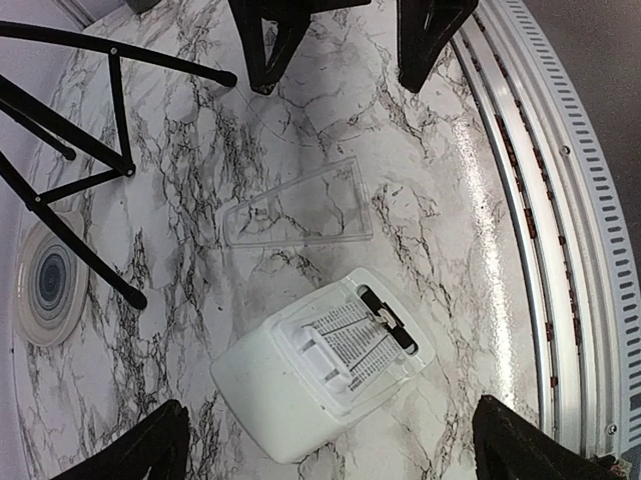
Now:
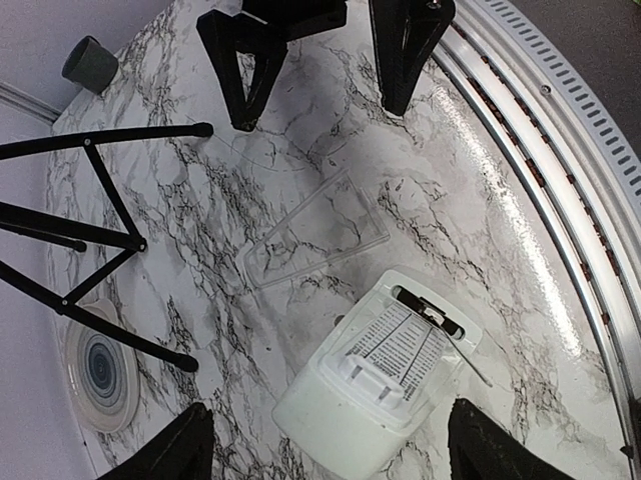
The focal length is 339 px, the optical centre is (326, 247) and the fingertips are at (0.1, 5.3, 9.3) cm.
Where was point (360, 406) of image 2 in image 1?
[304, 380]
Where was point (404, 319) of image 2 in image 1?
[363, 317]
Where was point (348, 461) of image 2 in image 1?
[276, 434]
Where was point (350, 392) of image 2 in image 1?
[297, 363]
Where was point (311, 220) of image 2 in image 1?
[302, 197]
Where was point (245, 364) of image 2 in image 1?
[193, 317]
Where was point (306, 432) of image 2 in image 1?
[242, 393]
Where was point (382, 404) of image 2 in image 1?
[327, 385]
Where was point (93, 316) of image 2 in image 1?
[62, 224]
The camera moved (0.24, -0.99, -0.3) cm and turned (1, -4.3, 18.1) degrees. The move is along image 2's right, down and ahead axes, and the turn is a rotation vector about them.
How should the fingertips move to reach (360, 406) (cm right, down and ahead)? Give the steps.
In image 1: (304, 380)
Lens distortion: too large to triangulate
Depth by eye ≈ 8.8 cm
Right of the camera ≈ 0.9 cm
Down from the camera ≈ 4.5 cm
From the fingertips = (right, down, depth) - fingertips = (0.9, 4.5, 8.8) - (0.1, 5.3, 9.3) = (0.8, -0.8, -0.5) cm
Would closing now pinch that exact spot? yes
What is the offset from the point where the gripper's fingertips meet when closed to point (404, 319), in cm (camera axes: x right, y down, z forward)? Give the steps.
In image 1: (363, 317)
Lens distortion: too large to triangulate
Depth by eye ≈ 18.0 cm
Right of the camera ≈ 4.3 cm
Down from the camera ≈ 4.0 cm
From the fingertips = (right, down, depth) - fingertips = (4.3, 4.0, 18.0) - (0.1, 5.3, 9.3) = (4.2, -1.3, 8.7) cm
Would closing now pinch that exact spot? no
